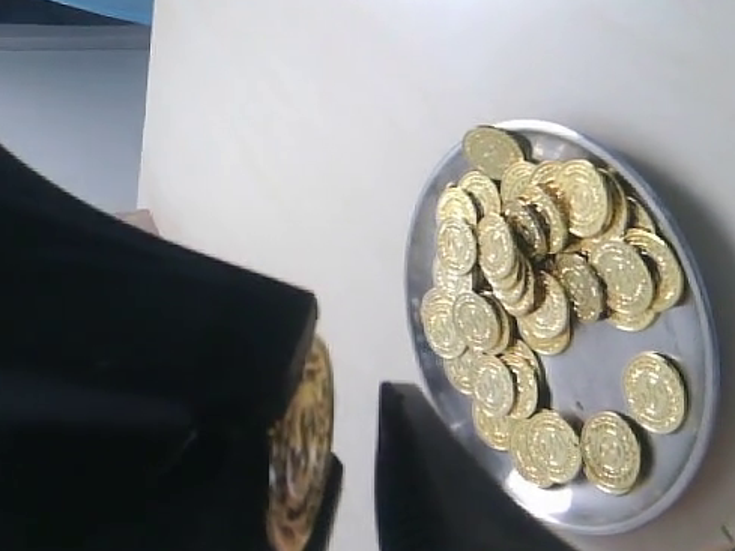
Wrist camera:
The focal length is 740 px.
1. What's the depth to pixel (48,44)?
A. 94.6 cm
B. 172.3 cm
B.
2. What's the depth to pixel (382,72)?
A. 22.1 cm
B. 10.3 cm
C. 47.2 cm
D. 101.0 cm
C.
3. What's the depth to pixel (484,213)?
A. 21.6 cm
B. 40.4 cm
B.
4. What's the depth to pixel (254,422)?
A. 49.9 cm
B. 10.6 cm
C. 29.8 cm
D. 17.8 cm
B.
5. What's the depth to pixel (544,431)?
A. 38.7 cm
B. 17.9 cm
A.
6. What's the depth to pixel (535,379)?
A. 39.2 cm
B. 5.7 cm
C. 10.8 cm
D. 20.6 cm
A.
